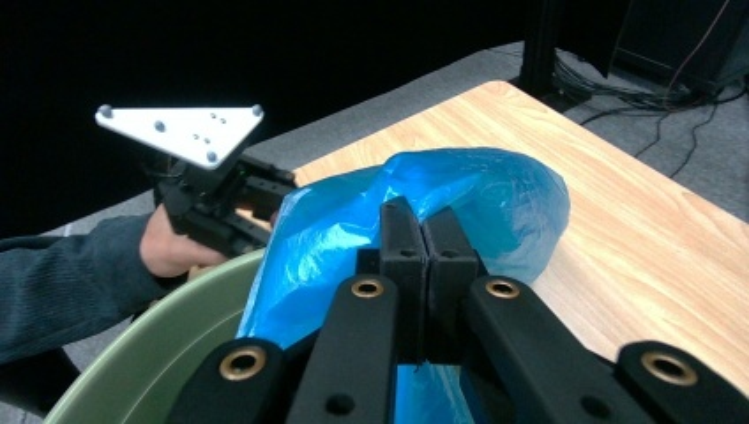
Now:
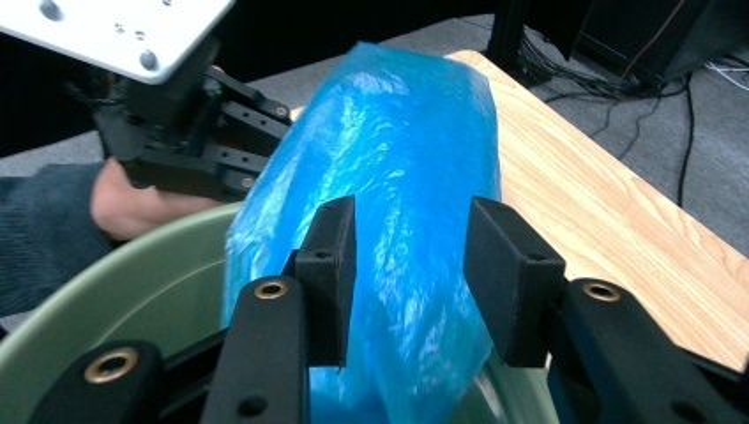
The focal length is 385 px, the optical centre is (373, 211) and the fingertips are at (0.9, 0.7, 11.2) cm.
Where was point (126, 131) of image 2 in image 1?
[179, 196]
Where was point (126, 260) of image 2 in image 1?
[180, 300]
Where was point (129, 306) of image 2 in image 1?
[182, 345]
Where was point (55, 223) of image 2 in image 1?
[114, 264]
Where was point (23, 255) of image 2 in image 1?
[89, 291]
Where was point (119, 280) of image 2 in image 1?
[175, 318]
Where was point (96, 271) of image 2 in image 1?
[157, 309]
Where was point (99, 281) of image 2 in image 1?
[157, 321]
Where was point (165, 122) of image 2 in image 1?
[208, 190]
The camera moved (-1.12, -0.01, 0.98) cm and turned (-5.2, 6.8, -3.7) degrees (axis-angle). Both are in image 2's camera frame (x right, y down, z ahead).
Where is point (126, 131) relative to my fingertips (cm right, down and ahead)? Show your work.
In image 1: (179, 196)
Lens distortion: small, but the point shifts too little to triangulate reliably
Depth by eye: about 17.9 cm
Right of the camera = (x - centre x) * depth / focal length = (126 - 373) * 17.9 / 385 = -11.5 cm
Down from the camera = (y - centre y) * depth / focal length = (131 - 211) * 17.9 / 385 = -3.7 cm
From the fingertips = (right, down, depth) - fingertips = (-11.5, -3.7, 17.9) - (0.9, 0.7, 11.2) = (-12.4, -4.4, 6.7) cm
Between the fingers? no
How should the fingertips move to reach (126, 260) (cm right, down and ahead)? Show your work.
In image 1: (180, 300)
Lens distortion: small
Corrected for the turn = (180, 300) rotated by (5.2, -6.8, 3.7) degrees = (118, 254)
Disparity in x = 118 - 126 = -8 px, too small to triangulate
Depth by eye: about 17.6 cm
Right of the camera = (x - centre x) * depth / focal length = (126 - 373) * 17.6 / 385 = -11.3 cm
Down from the camera = (y - centre y) * depth / focal length = (260 - 211) * 17.6 / 385 = 2.2 cm
From the fingertips = (right, down, depth) - fingertips = (-11.3, 2.2, 17.6) - (0.9, 0.7, 11.2) = (-12.2, 1.5, 6.4) cm
Between the fingers? no
